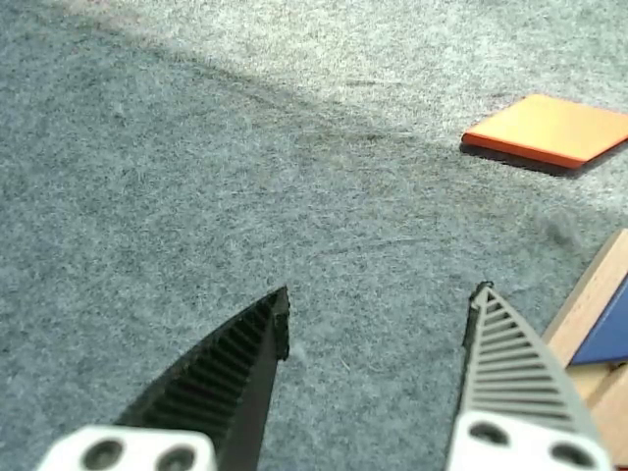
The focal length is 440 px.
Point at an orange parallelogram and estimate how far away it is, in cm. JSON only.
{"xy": [556, 131], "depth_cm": 17.9}
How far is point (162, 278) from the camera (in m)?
0.18
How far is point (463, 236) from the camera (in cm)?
17.9
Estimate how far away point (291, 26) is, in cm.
20.4
